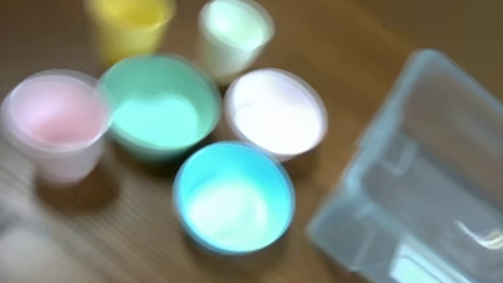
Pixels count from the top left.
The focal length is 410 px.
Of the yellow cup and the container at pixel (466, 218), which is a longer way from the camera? The container is deeper.
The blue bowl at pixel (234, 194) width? Roughly 4.6 inches.
